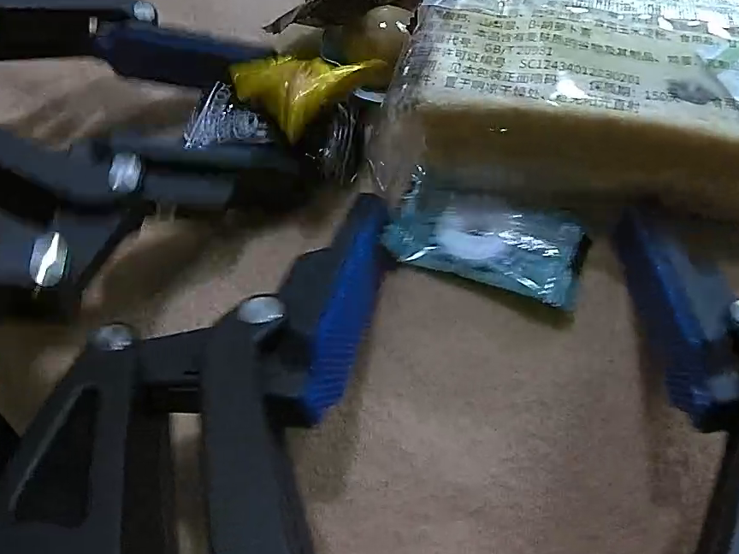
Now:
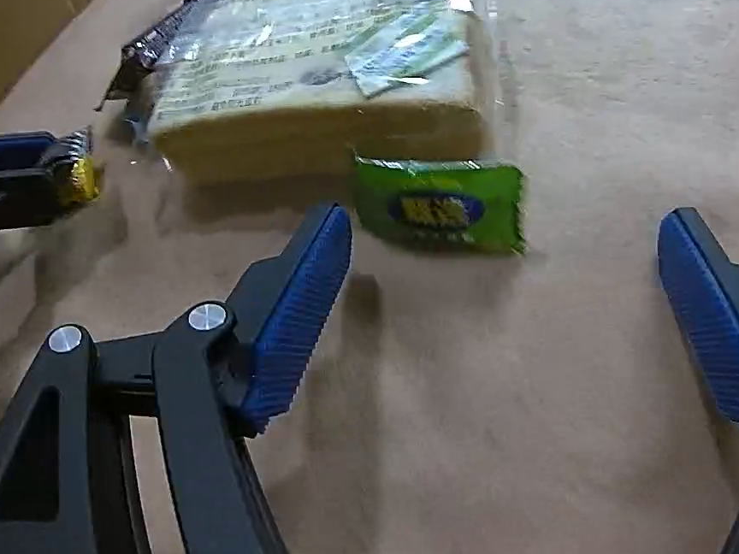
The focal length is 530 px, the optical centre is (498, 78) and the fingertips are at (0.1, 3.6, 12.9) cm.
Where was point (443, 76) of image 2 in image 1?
out of view
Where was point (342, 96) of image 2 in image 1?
[734, 128]
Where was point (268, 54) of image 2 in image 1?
[623, 44]
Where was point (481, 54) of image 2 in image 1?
out of view
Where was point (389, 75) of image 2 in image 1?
out of view
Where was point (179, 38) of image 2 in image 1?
out of view
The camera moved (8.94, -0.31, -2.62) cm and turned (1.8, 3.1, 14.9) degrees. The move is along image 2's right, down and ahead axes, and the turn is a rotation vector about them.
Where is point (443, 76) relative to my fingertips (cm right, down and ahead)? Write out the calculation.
In image 1: out of view, so can't triangulate
Estimated depth: about 13.8 cm
Right of the camera = (x - centre x) * depth / focal length = (443 - 498) * 13.8 / 530 = -1.4 cm
Down from the camera = (y - centre y) * depth / focal length = (76 - 78) * 13.8 / 530 = -0.1 cm
Offset = (right, down, depth) - fingertips = (-1.4, -0.1, 13.8) - (0.1, 3.6, 12.9) = (-1.5, -3.7, 0.9) cm
Is that point where the fingertips would close? no
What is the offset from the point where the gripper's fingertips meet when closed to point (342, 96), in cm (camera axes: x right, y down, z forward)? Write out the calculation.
In image 1: (734, 128)
Lens distortion: large, but it mostly cancels out here
Without the rotation = (734, 128) rotated by (-1.8, -3.1, -14.9) degrees = (708, 86)
Shift in x = 708 - 342 = 366 px
Pixels from centre = 708 - 498 = 210 px
Depth = (focal length * move right - pixels from centre * move ahead) / shift = (530 * 8.94 - 210 * (-2.62)) / 366 = (4738.2 - (-550.2)) / 366 = 5288.4 / 366 = 14.4 cm
Right of the camera = (x - centre x) * depth / focal length = (342 - 498) * 14.4 / 530 = -4.2 cm
Down from the camera = (y - centre y) * depth / focal length = (96 - 78) * 14.4 / 530 = 0.5 cm
Offset = (right, down, depth) - fingertips = (-4.2, 0.5, 14.4) - (0.1, 3.6, 12.9) = (-4.3, -3.1, 1.5) cm
Is that point where the fingertips would close? no
